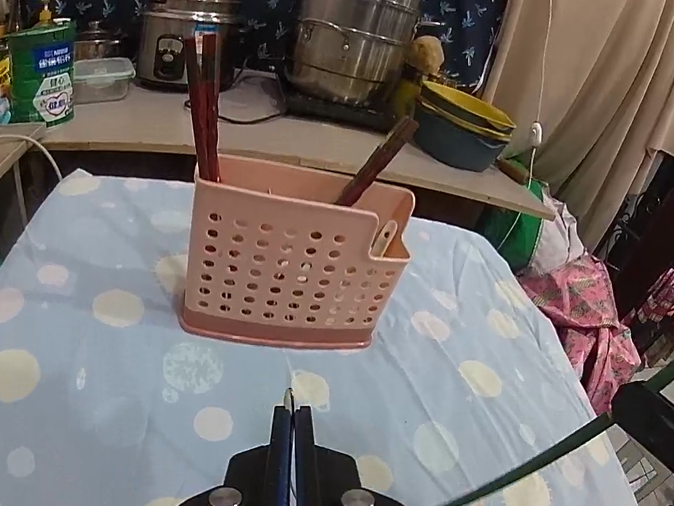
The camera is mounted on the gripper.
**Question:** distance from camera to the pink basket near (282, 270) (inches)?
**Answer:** 12.7 inches.

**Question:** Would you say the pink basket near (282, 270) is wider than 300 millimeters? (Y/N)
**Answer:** N.

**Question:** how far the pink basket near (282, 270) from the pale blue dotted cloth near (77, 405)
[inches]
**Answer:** 7.7 inches.

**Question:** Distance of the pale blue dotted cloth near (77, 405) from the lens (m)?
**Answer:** 0.282 meters.

